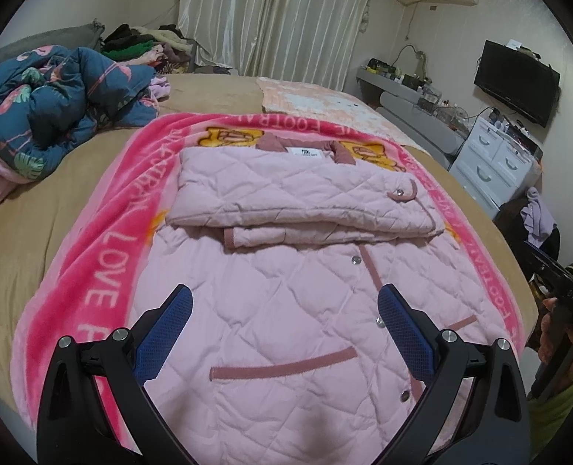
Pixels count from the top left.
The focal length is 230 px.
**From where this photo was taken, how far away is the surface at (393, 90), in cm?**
Somewhere near 177.9 cm.

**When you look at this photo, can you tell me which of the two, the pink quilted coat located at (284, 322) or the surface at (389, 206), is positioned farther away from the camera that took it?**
It would be the surface at (389, 206).

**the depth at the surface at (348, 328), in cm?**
I'd say 22.5 cm.

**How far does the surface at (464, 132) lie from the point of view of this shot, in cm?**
120.6 cm from the camera.

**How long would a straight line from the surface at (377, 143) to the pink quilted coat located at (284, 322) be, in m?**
~0.684 m

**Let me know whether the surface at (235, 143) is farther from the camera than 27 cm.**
Yes.

